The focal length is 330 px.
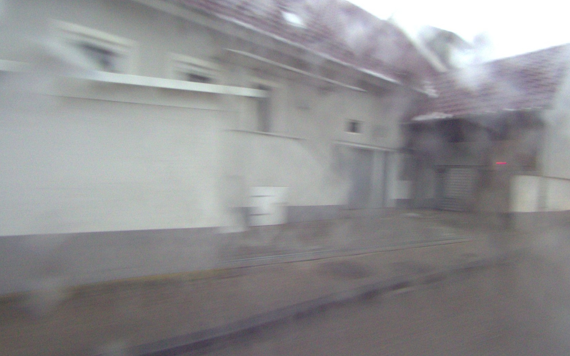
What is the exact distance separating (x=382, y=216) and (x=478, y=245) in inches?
117

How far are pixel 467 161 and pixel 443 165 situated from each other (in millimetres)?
2487

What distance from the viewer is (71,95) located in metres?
3.76

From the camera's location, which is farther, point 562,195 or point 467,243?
point 562,195

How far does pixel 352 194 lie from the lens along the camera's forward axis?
1209cm

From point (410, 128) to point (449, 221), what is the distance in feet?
14.7

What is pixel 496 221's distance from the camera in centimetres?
990

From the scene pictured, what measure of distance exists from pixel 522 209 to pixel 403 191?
4660 mm

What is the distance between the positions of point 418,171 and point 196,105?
1247cm

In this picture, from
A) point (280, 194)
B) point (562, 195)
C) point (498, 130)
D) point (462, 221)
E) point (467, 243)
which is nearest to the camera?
point (467, 243)

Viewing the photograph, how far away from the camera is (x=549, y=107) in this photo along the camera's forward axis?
33.8ft

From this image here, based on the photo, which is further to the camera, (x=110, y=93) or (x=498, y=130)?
(x=498, y=130)

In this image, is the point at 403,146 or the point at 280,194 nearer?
the point at 280,194

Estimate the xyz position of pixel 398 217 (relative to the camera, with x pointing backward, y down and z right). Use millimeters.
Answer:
(-9742, 1134, 3364)

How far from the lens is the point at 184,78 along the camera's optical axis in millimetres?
4207

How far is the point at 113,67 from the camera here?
3831mm

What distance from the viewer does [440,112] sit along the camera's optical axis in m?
11.7

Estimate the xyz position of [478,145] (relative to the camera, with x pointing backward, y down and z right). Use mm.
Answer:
(-13106, -1256, 7725)

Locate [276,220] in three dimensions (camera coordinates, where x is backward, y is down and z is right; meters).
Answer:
(-8.12, 1.01, -0.19)

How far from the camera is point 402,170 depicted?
1368cm

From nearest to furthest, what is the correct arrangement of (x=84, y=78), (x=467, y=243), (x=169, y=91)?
(x=84, y=78), (x=169, y=91), (x=467, y=243)

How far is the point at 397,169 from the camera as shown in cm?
1351

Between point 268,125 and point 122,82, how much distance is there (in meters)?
5.79
